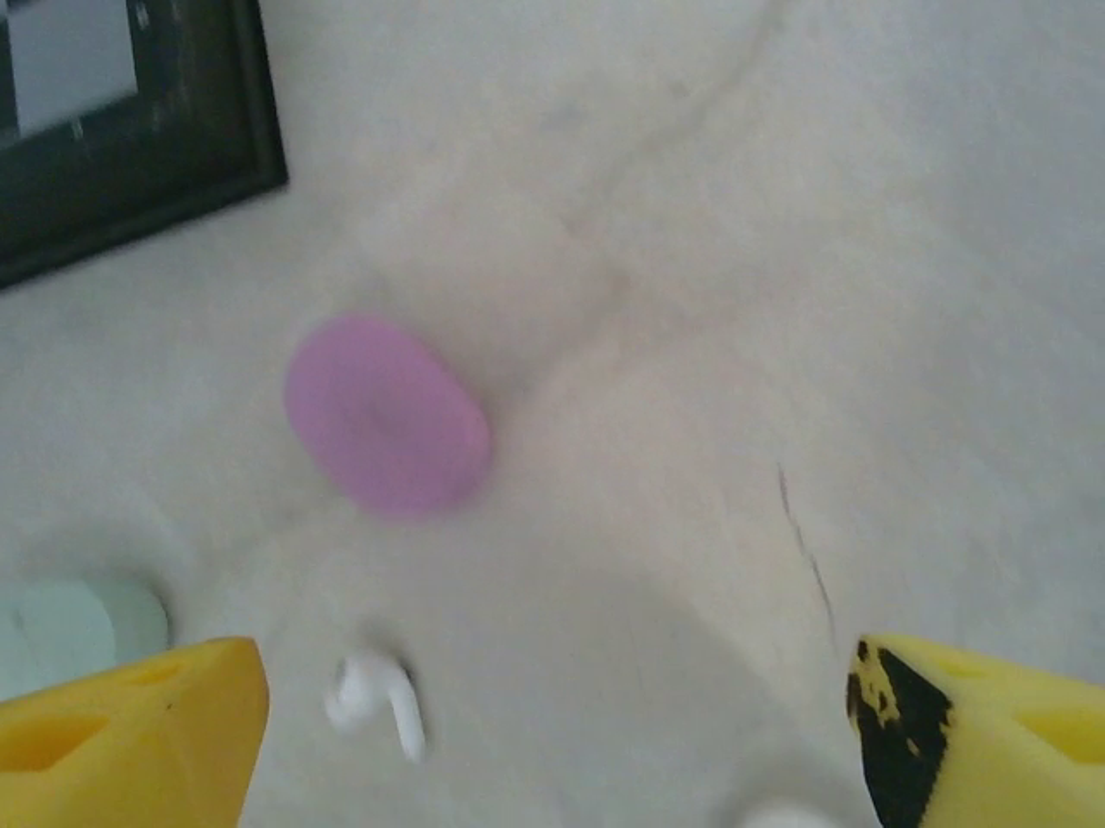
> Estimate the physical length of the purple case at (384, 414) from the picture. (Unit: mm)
62 mm.
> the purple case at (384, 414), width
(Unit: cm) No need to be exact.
4 cm.
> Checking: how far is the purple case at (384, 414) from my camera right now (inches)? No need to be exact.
7 in.
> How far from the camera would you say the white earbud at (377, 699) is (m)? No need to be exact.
0.18 m.
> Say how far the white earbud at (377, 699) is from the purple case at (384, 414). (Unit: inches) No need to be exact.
3 in.
